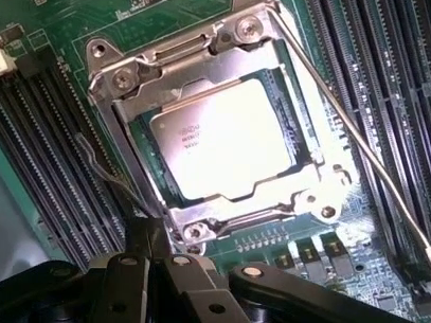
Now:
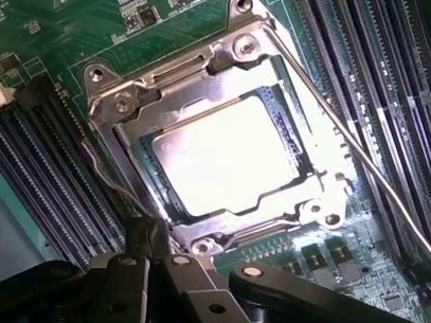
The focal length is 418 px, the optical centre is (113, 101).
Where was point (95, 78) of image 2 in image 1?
[97, 54]
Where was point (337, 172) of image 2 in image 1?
[335, 163]
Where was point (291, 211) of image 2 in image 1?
[287, 201]
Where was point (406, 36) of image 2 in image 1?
[411, 26]
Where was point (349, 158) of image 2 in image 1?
[348, 149]
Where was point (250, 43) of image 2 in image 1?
[253, 25]
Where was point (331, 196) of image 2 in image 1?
[328, 187]
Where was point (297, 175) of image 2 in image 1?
[294, 163]
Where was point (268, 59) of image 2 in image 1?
[270, 42]
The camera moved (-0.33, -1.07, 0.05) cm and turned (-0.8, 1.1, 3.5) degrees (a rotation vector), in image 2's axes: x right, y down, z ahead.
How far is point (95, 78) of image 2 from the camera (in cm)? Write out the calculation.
In image 1: (97, 54)
Lens distortion: small
Without the rotation = (97, 54) rotated by (0.8, -1.1, -3.5) degrees = (86, 49)
Shift in y = 49 - 78 = -29 px
Pixels from centre = 49 - 101 = -52 px
Depth = (focal length × move down - pixels from centre × move ahead) / shift = (418 × (-1.07) - (-52) × 0.05) / (-29) = (-447.26 - (-2.6)) / (-29) = -444.66 / (-29) = 15.3 cm
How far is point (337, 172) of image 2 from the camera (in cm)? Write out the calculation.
In image 1: (335, 163)
Lens distortion: small
Without the rotation = (335, 163) rotated by (0.8, -1.1, -3.5) degrees = (328, 143)
Shift in y = 143 - 172 = -29 px
Pixels from centre = 143 - 101 = 42 px
Depth = (focal length × move down - pixels from centre × move ahead) / shift = (418 × (-1.07) - 42 × 0.05) / (-29) = (-447.26 - 2.1) / (-29) = -449.36 / (-29) = 15.5 cm
